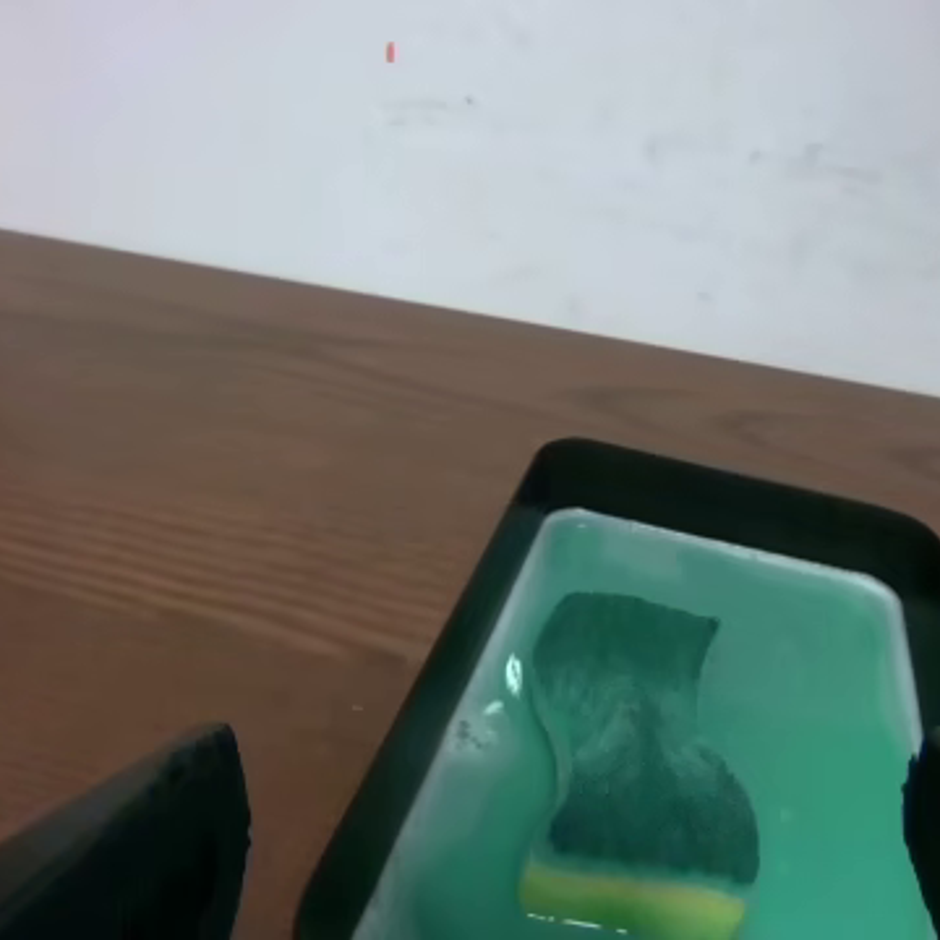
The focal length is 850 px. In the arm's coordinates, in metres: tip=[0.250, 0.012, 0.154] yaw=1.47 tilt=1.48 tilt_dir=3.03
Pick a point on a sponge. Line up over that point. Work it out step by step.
Sponge: pixel (643, 852)
Spot straight below the gripper: below the image
Offset right in the image ~ 0.039 m
Offset up in the image ~ 0.081 m
Image right, in the arm's axes = (cos(yaw), sin(yaw)) = (cos(1.47), sin(1.47)) = (0.101, 0.995)
Image up, in the arm's axes = (-sin(yaw), cos(yaw)) = (-0.995, 0.101)
Move = offset right * image right + offset up * image up = 0.039 * (0.101, 0.995) + 0.081 * (-0.995, 0.101) = (-0.077, 0.047) m
Goal = tip + move = (0.250, 0.012) + (-0.077, 0.047) = (0.173, 0.059) m
Distance to move = sqrt((-0.077)**2 + 0.047**2) = 0.090 m
Lined up before moving (within 0.02 m)? 0.090 >= 0.02, so no
